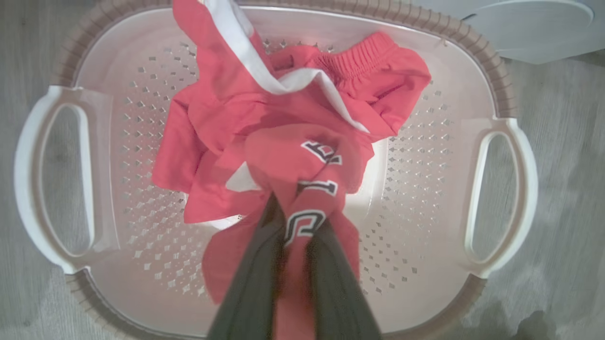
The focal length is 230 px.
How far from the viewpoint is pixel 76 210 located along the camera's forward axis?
20.9 cm

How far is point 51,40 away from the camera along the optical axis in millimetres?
172

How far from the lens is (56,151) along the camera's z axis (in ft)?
0.65

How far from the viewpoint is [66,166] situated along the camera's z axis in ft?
0.68
